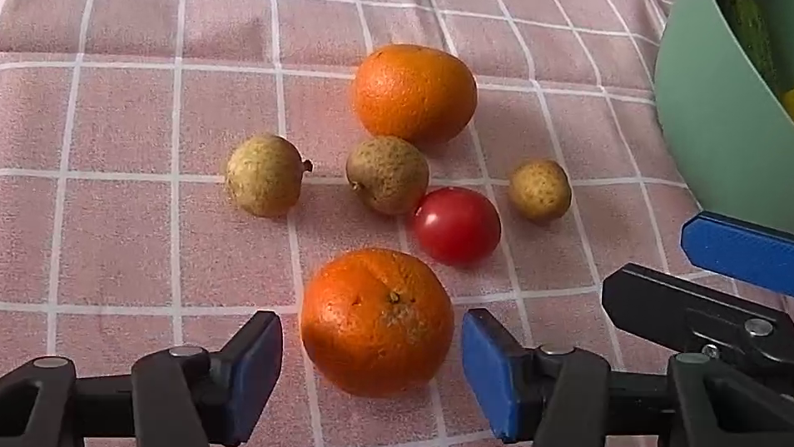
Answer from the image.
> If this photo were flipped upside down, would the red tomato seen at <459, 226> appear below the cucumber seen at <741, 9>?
No
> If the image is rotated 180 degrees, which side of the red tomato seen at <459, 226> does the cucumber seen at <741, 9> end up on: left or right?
Left
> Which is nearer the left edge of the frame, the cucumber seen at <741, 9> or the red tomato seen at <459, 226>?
The red tomato
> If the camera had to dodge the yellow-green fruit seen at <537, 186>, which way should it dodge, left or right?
Left
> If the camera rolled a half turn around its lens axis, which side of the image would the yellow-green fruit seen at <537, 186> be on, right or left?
Left
